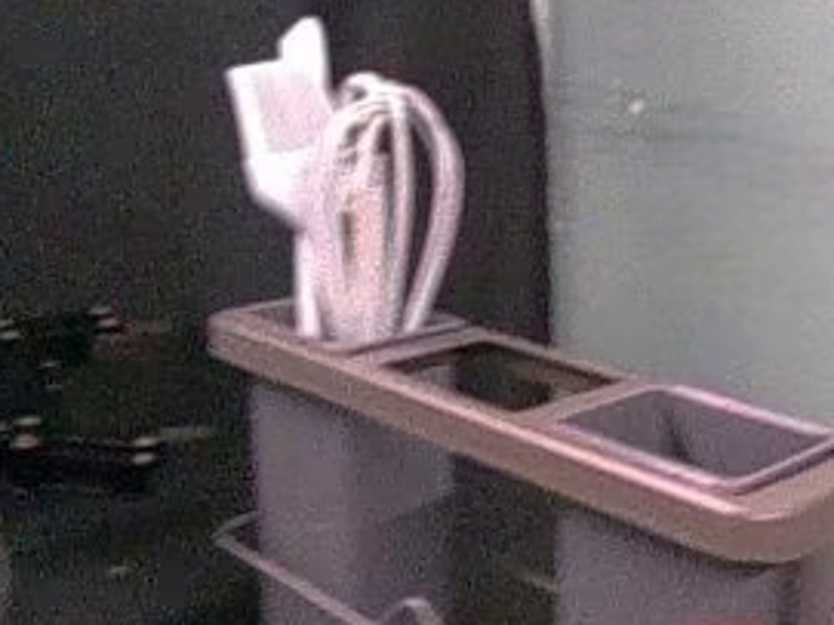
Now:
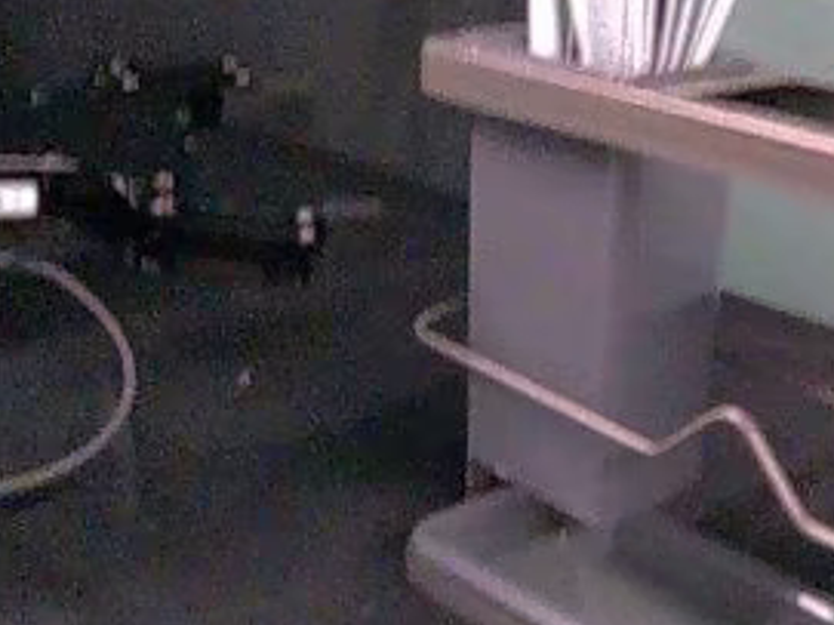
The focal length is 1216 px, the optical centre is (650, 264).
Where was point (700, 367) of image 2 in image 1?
[433, 559]
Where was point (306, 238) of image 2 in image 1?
[142, 460]
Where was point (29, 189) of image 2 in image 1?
out of view
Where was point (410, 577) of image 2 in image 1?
out of view
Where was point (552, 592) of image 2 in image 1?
out of view
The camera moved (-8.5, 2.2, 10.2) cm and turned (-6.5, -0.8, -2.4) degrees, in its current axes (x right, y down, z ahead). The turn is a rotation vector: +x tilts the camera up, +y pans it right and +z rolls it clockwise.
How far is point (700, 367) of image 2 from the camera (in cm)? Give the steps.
In image 1: (433, 559)
Lens distortion: small
Without the rotation = (433, 559) rotated by (6.5, 0.8, 2.4) degrees = (446, 407)
Parallax in x = 446 - 700 = -254 px
Pixels from centre = 446 - 650 = -204 px
Depth = (focal length * move right - pixels from centre * move ahead) / parallax = (1216 * (-8.5) - (-204) * 10.2) / (-254) = (-10336 - (-2080.8)) / (-254) = -8255.2 / (-254) = 32.5 cm
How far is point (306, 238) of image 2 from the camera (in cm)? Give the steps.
In image 1: (142, 460)
Lens distortion: small
Without the rotation = (142, 460) rotated by (6.5, 0.8, 2.4) degrees = (162, 299)
Parallax in x = 162 - 306 = -144 px
Pixels from centre = 162 - 650 = -488 px
Depth = (focal length * move right - pixels from centre * move ahead) / parallax = (1216 * (-8.5) - (-488) * 10.2) / (-144) = (-10336 - (-4977.6)) / (-144) = -5358.4 / (-144) = 37.2 cm
